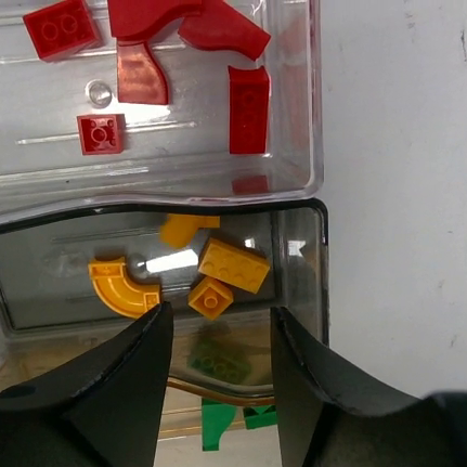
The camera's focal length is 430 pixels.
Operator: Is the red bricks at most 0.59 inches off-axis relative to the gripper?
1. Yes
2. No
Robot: 2
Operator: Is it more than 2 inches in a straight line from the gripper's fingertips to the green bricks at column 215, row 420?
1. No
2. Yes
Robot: 2
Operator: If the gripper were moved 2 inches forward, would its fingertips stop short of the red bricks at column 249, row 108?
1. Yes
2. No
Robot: 1
